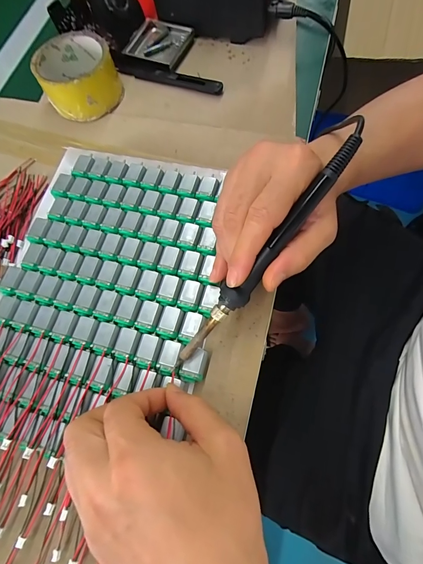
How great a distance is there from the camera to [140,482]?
0.484 ft

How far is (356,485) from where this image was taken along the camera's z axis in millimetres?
346

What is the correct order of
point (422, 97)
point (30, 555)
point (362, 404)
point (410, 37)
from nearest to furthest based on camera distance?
point (30, 555)
point (422, 97)
point (362, 404)
point (410, 37)

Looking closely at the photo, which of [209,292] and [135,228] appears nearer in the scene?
[209,292]

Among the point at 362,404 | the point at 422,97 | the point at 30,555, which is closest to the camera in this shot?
the point at 30,555

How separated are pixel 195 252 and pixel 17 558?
26.2 centimetres

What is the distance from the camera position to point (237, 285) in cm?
21.6

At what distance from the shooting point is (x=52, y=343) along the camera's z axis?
10.25 inches

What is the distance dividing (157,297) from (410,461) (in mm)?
301

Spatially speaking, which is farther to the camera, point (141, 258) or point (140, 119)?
point (140, 119)

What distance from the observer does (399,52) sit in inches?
27.78

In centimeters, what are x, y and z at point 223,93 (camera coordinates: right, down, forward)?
(1.4, -21.9, 36.1)

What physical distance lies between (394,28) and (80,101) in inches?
27.88

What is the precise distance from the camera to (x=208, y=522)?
0.147m

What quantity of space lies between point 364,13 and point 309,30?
370 mm

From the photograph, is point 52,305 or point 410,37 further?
point 410,37

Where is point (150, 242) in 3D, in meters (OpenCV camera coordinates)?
(-0.057, -0.037, 0.288)

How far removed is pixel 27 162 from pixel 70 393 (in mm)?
261

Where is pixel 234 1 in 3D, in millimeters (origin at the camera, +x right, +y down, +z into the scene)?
(26, -312, 345)

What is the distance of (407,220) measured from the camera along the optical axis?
1.147 m

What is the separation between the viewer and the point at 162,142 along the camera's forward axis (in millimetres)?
345

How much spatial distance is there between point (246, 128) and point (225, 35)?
148 millimetres

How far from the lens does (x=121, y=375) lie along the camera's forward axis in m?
0.246
